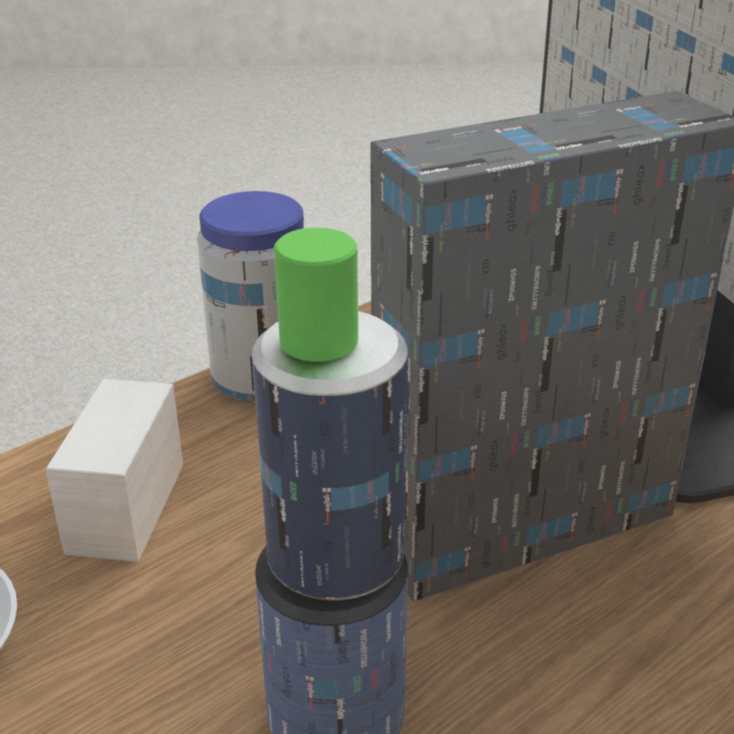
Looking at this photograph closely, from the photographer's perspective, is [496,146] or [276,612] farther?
[496,146]

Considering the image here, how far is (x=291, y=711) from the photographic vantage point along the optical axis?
1.716ft

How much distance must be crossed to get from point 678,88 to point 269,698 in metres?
0.510

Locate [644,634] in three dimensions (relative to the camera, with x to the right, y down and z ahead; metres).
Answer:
(0.162, 0.156, 0.616)

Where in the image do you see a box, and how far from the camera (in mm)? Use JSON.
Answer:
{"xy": [116, 470], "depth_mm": 635}

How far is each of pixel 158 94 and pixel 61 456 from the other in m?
3.050

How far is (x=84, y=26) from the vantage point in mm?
3673

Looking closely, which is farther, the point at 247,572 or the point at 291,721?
the point at 247,572

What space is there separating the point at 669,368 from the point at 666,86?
25.6cm

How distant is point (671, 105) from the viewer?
0.582 meters

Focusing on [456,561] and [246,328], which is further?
[246,328]

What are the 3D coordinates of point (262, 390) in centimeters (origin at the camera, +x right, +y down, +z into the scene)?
(-4.3, 1.0, 43.9)

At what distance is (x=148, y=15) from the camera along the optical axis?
143.99 inches

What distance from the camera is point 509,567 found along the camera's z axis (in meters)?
0.659

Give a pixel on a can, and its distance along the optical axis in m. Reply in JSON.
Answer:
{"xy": [333, 462], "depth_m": 0.441}

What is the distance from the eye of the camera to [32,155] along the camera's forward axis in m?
3.045

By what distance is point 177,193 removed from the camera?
280.9 centimetres

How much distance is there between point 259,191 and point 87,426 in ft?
0.760

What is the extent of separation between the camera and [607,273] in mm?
569
